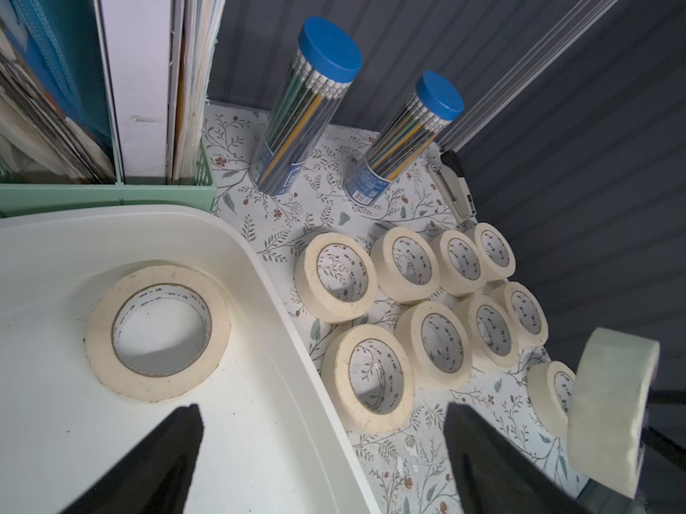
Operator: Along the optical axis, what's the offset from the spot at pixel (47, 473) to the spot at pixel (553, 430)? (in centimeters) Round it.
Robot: The gap is 31 centimetres.
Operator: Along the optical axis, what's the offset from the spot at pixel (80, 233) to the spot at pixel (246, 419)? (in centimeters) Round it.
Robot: The gap is 7 centimetres.
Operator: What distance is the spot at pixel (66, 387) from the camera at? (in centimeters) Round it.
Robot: 22 centimetres.
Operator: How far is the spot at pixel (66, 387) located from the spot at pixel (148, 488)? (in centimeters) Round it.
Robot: Around 25 centimetres, point to point.
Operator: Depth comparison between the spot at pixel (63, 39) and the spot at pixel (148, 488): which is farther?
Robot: It would be the spot at pixel (63, 39).
